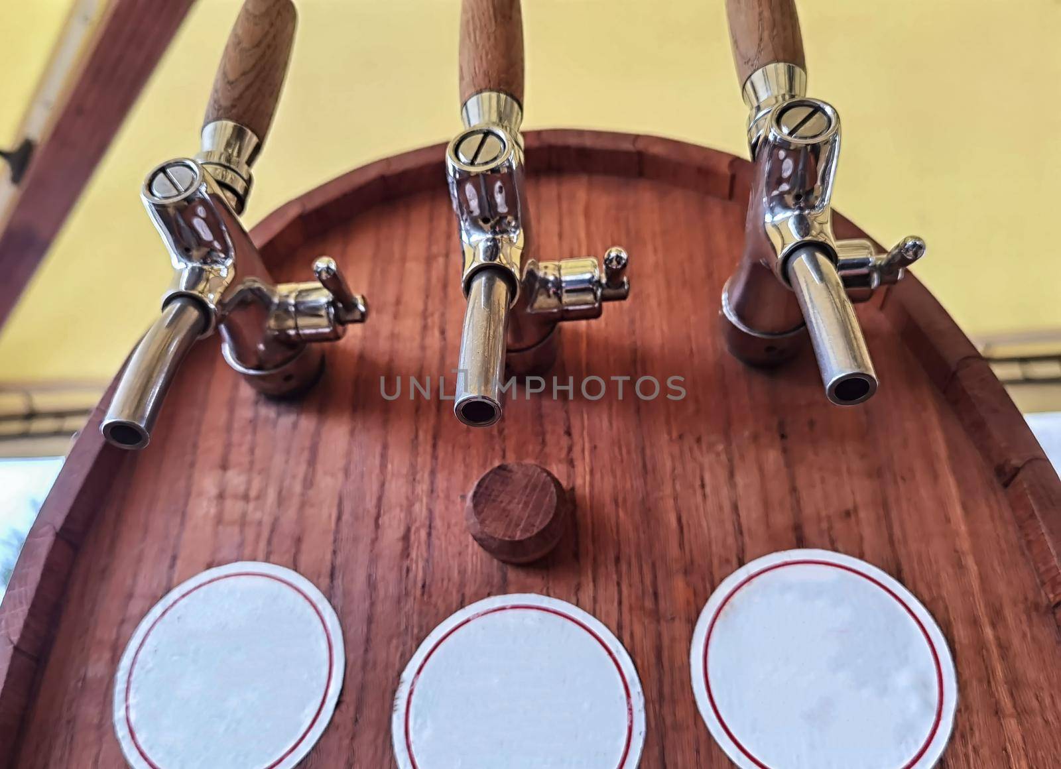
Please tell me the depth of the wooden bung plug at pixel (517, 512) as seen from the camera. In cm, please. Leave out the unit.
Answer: 47.5
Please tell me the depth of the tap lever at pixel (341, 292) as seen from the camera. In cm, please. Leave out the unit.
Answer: 50.7
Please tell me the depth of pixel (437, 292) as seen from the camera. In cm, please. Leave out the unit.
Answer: 56.9
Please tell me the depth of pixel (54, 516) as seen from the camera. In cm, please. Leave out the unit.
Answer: 50.8
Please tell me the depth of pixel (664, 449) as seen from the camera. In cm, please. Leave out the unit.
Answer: 50.9
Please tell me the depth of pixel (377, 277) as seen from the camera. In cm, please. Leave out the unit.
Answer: 58.0
